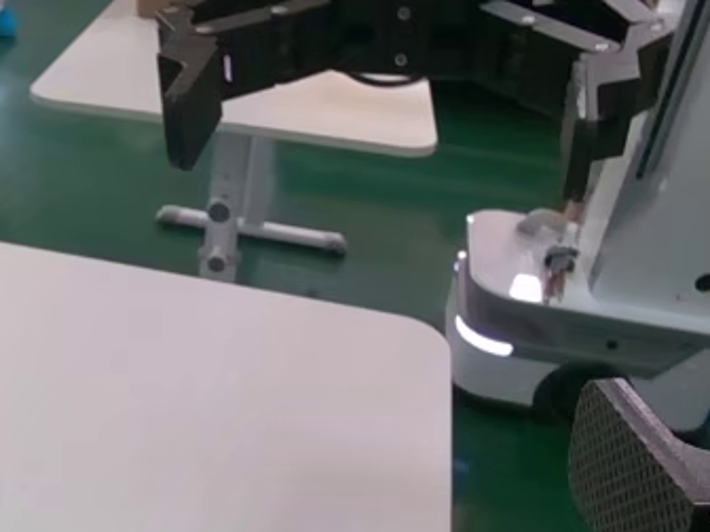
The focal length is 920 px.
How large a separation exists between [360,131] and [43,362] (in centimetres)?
71.1

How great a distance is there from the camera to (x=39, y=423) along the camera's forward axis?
70.1 centimetres

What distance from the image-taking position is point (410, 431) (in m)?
0.78

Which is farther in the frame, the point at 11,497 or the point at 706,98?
the point at 706,98

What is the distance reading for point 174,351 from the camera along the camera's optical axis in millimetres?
822

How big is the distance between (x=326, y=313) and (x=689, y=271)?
1.26 m

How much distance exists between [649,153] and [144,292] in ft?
4.15

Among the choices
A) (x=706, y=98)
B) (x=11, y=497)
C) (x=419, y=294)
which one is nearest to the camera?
(x=11, y=497)

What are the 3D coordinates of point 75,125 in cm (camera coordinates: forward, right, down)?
(317.6, -98.9, -49.5)

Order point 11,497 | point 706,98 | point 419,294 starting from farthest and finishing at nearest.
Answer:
1. point 419,294
2. point 706,98
3. point 11,497

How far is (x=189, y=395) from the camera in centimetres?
76.8

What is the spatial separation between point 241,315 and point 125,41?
0.90 meters

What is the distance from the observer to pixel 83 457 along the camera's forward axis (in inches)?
26.63

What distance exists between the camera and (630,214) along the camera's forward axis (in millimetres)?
1928

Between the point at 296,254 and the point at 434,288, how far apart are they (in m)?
0.39

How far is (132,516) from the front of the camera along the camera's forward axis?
0.63 m

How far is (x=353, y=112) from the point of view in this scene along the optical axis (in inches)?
56.78

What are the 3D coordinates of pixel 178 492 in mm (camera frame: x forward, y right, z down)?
(660, -132, 168)

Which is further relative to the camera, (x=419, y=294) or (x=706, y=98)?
(x=419, y=294)

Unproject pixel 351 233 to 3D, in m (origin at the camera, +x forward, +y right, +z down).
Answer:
(2.804, -0.023, -0.094)

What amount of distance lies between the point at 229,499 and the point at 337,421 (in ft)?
0.45

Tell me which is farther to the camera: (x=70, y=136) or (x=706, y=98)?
(x=70, y=136)

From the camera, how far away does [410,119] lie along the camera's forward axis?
4.775ft
